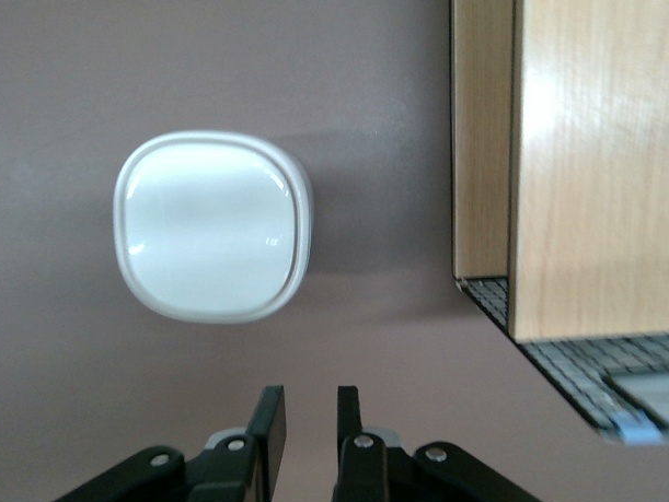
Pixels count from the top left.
The picture puts pixel x=572, y=194 at a depth of 249 mm.
Pixel x=361, y=114 lies at roughly 398 mm from the camera.
The distance between the lens and pixel x=241, y=188 is 280 mm.
The Euclidean distance from pixel x=204, y=82 to pixel x=607, y=191 measures 342 mm.
From the look of it, pixel x=454, y=85 is 376 mm from the camera.
Pixel x=204, y=82 sits 394 mm from the camera.
In the depth comparison of pixel x=556, y=500 and pixel x=607, y=191, the closer one is pixel x=607, y=191.
